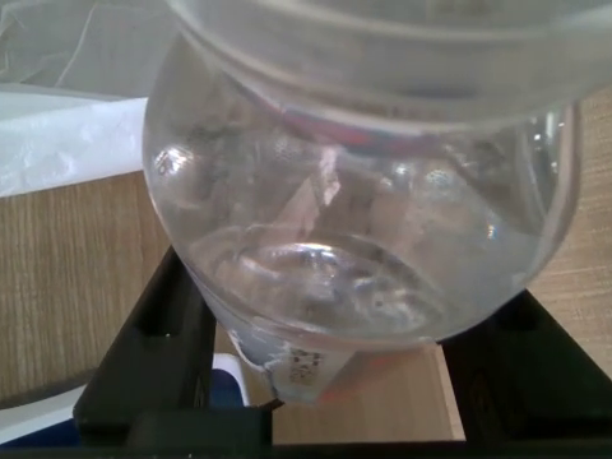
From the viewpoint of this photo, the bag located at (x=3, y=103) is 14.7 centimeters away.
In the real scene, pixel (x=46, y=207) and the bag located at (x=3, y=103) are separated by 5.6 centimeters, point to point.
Looking through the camera, pixel (x=128, y=241) is about 21.5 centimeters away.
As the crow flies, pixel (x=205, y=320) to pixel (x=86, y=219) is 14.5 centimeters.
Looking through the camera, pixel (x=46, y=207) is about 18.9 centimeters away.
Looking at pixel (x=86, y=219) and pixel (x=205, y=320), what sits nearer the lens is pixel (x=205, y=320).
Between pixel (x=27, y=328) and pixel (x=29, y=166), the more distant from the lens is pixel (x=27, y=328).
